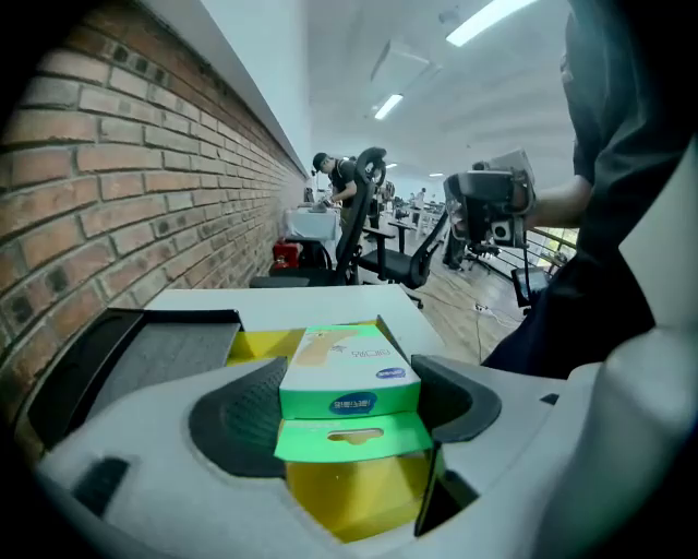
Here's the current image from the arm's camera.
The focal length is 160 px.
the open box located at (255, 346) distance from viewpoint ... 0.18 m
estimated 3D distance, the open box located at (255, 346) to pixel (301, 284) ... 0.45 m
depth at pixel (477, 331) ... 1.39 m
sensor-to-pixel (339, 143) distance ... 3.64 m
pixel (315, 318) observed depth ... 0.27 m
